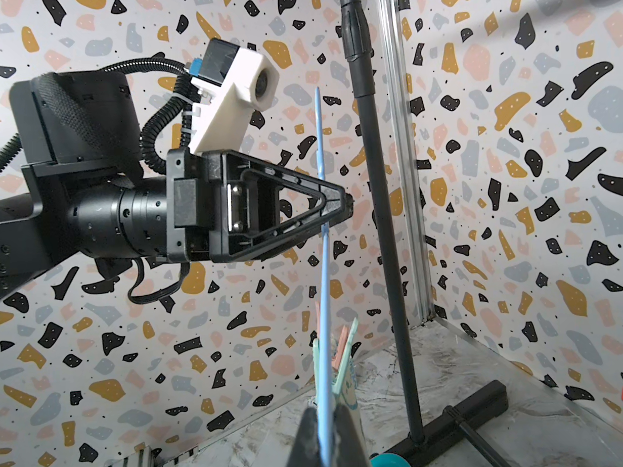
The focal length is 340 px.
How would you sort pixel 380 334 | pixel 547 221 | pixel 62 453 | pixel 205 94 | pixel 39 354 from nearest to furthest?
pixel 205 94, pixel 547 221, pixel 39 354, pixel 62 453, pixel 380 334

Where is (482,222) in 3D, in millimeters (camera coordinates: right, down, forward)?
(351, -21, 681)

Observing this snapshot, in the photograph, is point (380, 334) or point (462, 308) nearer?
point (462, 308)

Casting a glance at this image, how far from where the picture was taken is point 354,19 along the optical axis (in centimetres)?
37.4

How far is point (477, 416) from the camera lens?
0.583 metres

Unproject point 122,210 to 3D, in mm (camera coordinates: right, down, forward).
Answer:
(-131, -15, 243)

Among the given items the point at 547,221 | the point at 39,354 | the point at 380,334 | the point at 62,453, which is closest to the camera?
the point at 547,221

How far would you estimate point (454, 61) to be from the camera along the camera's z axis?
62.7 cm

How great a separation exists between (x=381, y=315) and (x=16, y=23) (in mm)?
897

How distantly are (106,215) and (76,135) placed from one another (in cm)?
5.3

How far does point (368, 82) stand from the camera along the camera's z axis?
393mm

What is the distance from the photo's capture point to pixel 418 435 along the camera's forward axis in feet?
1.799

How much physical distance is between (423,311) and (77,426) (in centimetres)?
81.2

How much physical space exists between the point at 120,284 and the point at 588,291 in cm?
82.1

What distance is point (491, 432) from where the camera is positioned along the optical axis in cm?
57.6

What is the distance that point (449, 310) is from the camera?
0.868 meters

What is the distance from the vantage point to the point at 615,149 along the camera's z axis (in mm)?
440

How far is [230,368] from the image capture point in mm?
776

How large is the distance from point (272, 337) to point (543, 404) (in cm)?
55.3

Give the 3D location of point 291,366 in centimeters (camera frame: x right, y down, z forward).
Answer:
(-4.8, 30.1, 83.0)

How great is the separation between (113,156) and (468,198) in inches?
25.68

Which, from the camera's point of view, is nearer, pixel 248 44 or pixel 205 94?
pixel 205 94
